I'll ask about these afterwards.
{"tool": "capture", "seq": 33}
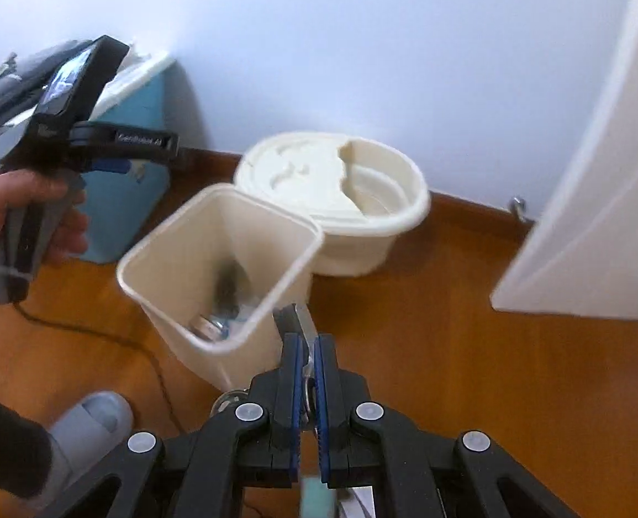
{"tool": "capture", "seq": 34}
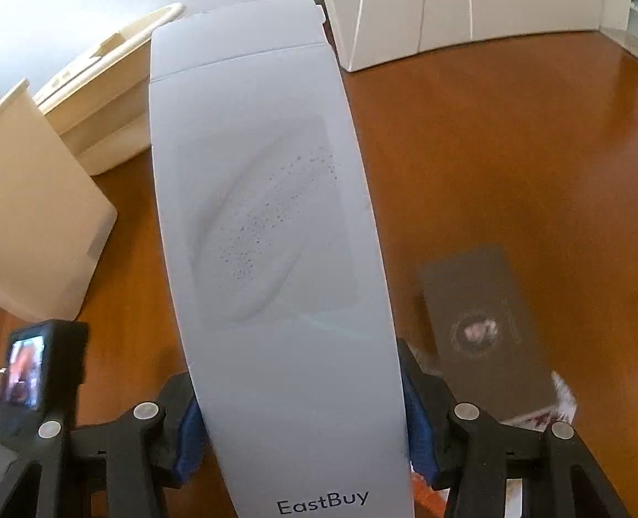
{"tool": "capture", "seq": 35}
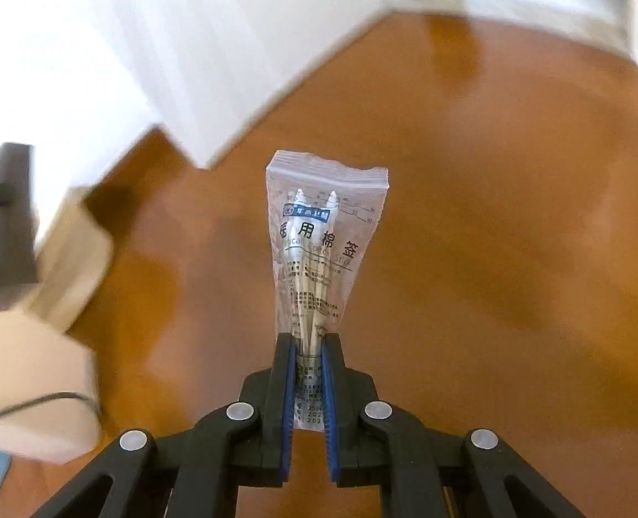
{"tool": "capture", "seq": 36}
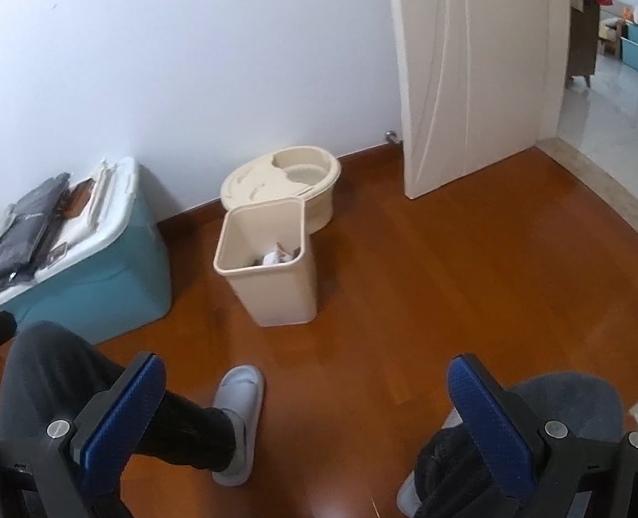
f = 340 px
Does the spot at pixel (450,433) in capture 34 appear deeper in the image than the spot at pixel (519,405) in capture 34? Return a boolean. False
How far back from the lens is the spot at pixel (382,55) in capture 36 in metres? 1.023
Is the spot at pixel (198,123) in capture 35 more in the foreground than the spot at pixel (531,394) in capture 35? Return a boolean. False
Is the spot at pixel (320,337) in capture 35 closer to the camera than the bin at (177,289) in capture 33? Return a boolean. True
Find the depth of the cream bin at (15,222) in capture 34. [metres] 0.263
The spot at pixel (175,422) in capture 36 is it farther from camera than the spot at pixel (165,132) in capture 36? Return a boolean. False
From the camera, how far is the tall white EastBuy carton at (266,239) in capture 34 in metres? 0.087
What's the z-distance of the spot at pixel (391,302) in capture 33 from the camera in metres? 0.702
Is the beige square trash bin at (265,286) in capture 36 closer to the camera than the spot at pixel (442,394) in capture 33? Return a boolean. False
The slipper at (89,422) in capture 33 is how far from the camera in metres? 0.420
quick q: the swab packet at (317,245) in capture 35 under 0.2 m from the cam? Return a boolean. True
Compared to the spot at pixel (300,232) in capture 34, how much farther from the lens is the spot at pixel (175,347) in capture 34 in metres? 0.217
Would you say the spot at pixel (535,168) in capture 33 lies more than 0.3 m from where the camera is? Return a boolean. True
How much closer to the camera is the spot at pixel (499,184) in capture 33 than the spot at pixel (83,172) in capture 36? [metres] 0.141
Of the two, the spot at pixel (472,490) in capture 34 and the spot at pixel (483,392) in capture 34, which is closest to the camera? spot at pixel (472,490) in capture 34
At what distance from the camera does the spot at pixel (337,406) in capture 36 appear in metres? 0.722
